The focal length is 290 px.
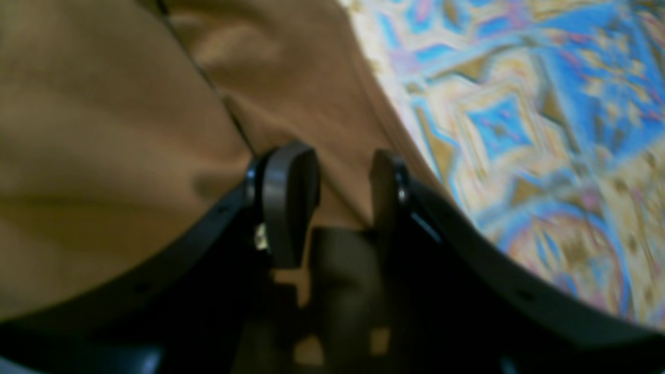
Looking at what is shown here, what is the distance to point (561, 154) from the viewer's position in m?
0.162

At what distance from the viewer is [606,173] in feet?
0.542

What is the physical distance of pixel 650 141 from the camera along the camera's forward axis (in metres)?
0.173

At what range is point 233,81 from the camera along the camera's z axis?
123 millimetres

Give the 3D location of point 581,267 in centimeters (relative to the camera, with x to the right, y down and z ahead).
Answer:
(13.9, 4.4, 15.7)

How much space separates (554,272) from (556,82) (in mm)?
109

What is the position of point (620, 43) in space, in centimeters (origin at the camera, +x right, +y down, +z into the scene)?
(18.1, -9.0, 17.5)

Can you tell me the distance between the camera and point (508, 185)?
156mm

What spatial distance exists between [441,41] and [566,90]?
81 mm

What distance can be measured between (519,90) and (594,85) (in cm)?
5.2

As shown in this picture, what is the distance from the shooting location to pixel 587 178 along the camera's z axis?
0.163 meters

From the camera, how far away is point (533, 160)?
0.159 metres

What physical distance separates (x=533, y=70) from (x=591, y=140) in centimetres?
5.4

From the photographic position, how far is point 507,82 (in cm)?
16.1

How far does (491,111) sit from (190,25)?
156 millimetres

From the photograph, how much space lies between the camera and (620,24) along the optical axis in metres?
0.177

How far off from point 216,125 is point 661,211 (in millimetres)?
258

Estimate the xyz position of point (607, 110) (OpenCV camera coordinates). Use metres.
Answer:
(0.166, -0.046, 0.169)
